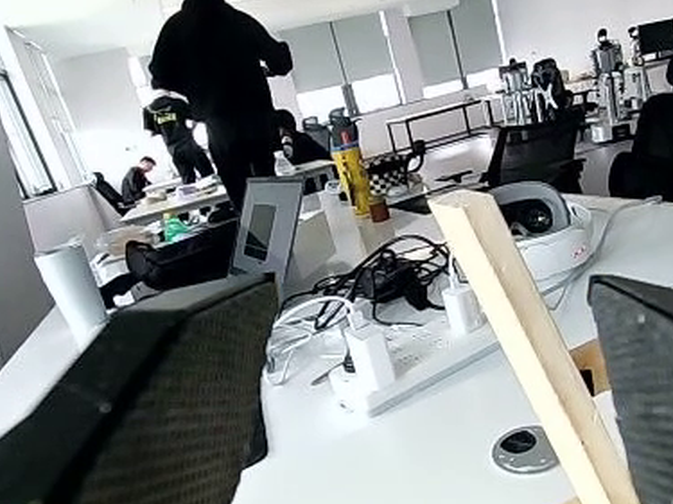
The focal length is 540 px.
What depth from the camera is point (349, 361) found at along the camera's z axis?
0.595 meters

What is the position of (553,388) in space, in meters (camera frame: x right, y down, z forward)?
(0.099, 0.063, 0.237)

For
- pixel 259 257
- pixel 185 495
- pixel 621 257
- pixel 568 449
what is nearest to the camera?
pixel 185 495

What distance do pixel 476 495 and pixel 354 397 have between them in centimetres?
18.6

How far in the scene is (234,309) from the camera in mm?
86

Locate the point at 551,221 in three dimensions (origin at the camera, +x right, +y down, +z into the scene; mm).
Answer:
(365, -52, 876)

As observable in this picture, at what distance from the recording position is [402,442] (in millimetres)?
477

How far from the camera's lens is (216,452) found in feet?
0.264

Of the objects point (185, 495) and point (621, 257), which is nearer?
point (185, 495)

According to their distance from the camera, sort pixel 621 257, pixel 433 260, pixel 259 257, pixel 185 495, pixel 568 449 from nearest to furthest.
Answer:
pixel 185 495
pixel 568 449
pixel 621 257
pixel 433 260
pixel 259 257

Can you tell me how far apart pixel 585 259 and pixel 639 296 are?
682 mm

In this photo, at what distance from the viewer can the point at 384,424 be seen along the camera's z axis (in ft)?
1.682

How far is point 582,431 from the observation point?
240 millimetres

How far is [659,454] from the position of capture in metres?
0.068

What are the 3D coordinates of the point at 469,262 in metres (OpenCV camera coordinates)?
(0.062, 0.005, 0.247)

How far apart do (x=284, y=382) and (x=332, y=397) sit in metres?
0.096

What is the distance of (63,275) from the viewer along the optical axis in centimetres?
118.8

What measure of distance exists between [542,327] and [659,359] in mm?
176

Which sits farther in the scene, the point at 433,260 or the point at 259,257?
the point at 259,257

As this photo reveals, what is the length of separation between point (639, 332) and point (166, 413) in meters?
0.064

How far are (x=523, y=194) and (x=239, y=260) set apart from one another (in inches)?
24.02

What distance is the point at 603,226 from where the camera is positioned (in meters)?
0.839
